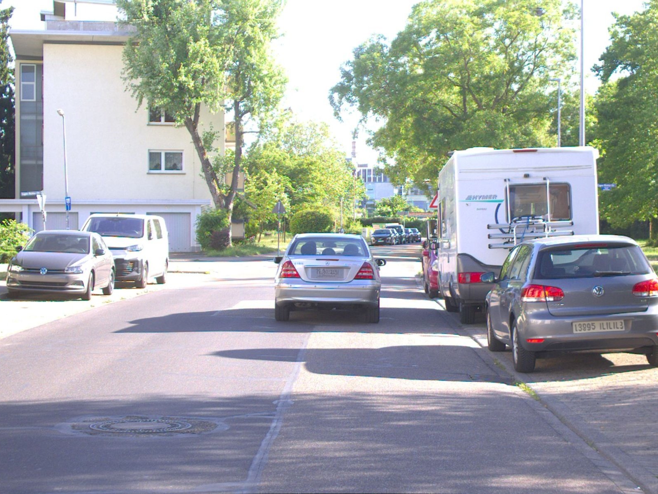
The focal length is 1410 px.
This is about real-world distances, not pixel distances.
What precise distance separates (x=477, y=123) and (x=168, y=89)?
54.5 ft

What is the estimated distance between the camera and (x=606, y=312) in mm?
15137

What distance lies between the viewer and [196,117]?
74.7 meters

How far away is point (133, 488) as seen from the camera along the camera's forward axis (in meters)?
8.44

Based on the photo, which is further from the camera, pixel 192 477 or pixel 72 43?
pixel 72 43

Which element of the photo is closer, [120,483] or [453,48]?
[120,483]

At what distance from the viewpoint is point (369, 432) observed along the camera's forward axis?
10.9 m

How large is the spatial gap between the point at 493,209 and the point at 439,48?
53894mm

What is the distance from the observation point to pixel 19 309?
2584 cm

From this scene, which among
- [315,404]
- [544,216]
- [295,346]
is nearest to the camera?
[315,404]

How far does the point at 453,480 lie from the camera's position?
8.84 metres

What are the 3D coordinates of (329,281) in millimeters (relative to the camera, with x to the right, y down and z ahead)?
(4, 526, 21375)

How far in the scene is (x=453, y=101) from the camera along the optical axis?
74.5 meters

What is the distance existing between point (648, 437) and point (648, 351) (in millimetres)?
4572

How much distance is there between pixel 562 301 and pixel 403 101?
187 ft

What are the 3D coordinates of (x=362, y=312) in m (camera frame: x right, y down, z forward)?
(0.52, 1.03, 22.22)

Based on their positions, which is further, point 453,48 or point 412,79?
point 453,48

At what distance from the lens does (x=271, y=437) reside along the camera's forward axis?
34.6ft

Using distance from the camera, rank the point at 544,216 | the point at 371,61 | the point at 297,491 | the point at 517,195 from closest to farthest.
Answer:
the point at 297,491, the point at 517,195, the point at 544,216, the point at 371,61

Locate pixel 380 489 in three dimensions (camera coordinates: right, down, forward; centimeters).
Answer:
(31, 144, 845)

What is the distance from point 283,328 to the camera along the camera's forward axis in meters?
21.3

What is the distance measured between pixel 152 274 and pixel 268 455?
2555 centimetres

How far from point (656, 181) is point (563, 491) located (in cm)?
6491
